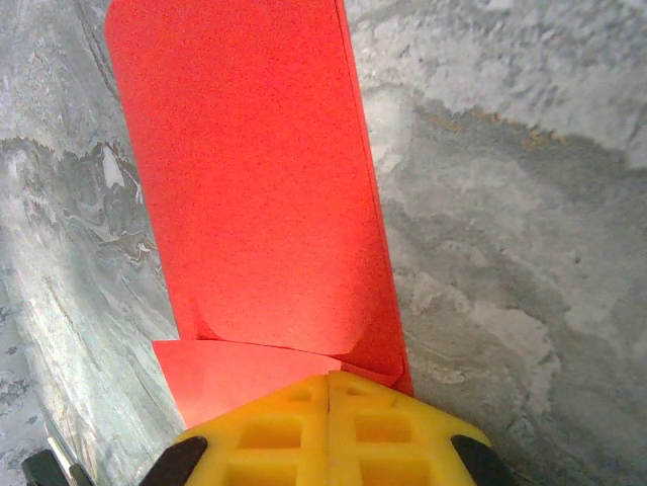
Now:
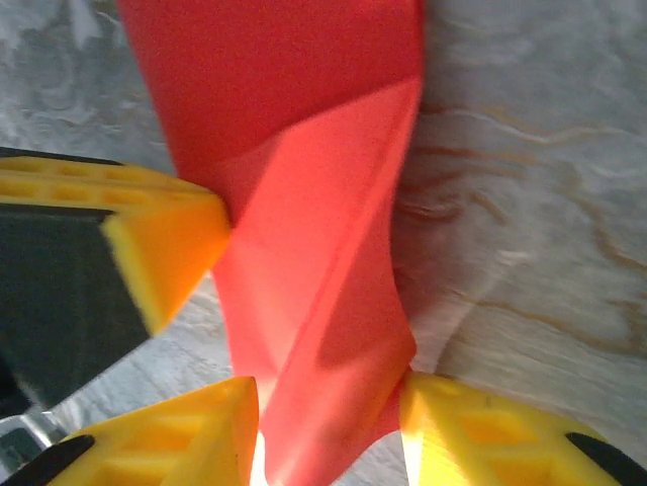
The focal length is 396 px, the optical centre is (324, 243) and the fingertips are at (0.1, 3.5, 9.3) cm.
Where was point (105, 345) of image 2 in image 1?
out of view
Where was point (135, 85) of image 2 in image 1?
[150, 238]
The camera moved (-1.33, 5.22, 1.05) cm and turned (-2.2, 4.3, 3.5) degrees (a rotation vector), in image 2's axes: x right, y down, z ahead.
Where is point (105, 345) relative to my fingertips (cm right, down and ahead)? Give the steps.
Match in image 1: out of view, so can't triangulate
Estimated depth ≈ 10.0 cm
Right of the camera = (x - centre x) * depth / focal length = (105 - 324) * 10.0 / 396 = -5.5 cm
Down from the camera = (y - centre y) * depth / focal length = (345 - 243) * 10.0 / 396 = 2.6 cm
Offset = (right, down, depth) - fingertips = (-5.5, 2.6, 10.0) - (0.1, 3.5, 9.3) = (-5.6, -0.9, 0.7) cm
Between the fingers? no
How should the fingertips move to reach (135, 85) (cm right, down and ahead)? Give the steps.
Match in image 1: (150, 238)
Lens distortion: small
Corrected for the turn = (150, 238) rotated by (2.2, -4.3, -3.5) degrees = (113, 234)
Shift in y = 234 - 85 = 149 px
Pixels from centre = 234 - 243 = -9 px
Depth = (focal length * move down - pixels from centre * move ahead) / shift = (396 * 5.22 - (-9) * 1.05) / 149 = (2067.12 - (-9.45)) / 149 = 2076.57 / 149 = 13.9 cm
Right of the camera = (x - centre x) * depth / focal length = (135 - 324) * 13.9 / 396 = -6.6 cm
Down from the camera = (y - centre y) * depth / focal length = (85 - 243) * 13.9 / 396 = -5.5 cm
Offset = (right, down, depth) - fingertips = (-6.6, -5.5, 13.9) - (0.1, 3.5, 9.3) = (-6.7, -9.0, 4.6) cm
Between the fingers? no
